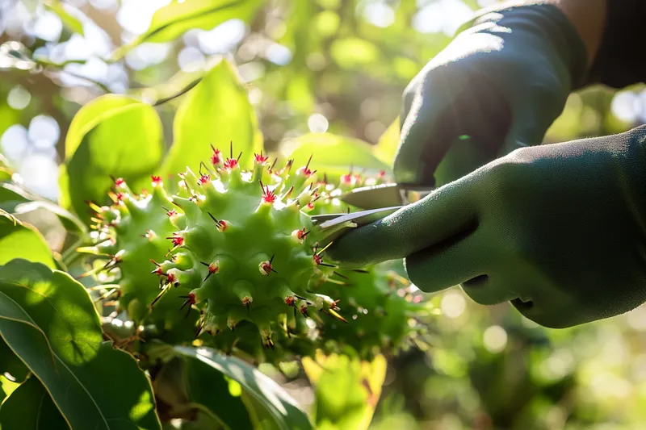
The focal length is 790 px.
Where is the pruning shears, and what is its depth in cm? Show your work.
Location: (369, 205)
Edges: (319, 227), (434, 187)
Size in the image = sqrt((434 - 319)**2 + (227 - 187)**2) = 122 px
Physical size ~ 6.0 cm
Depth = focal length * physical size / size in the image = 790 * 6.0 / 122 = 38.9 cm
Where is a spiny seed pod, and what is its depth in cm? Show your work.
Location: (249, 265)
Edges: (96, 219), (418, 318)
Size in the image = sqrt((418 - 96)**2 + (318 - 219)**2) = 337 px
Physical size ~ 14.9 cm
Depth = focal length * physical size / size in the image = 790 * 14.9 / 337 = 34.9 cm
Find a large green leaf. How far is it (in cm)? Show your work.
Location: (109, 148)
Edges: (62, 202), (148, 104)
Size in the image = sqrt((148 - 62)**2 + (202 - 104)**2) = 130 px
Physical size ~ 7.1 cm
Depth = focal length * physical size / size in the image = 790 * 7.1 / 130 = 43.1 cm
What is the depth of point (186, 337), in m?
0.38
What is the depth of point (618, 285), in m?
0.34
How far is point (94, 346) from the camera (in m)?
0.34
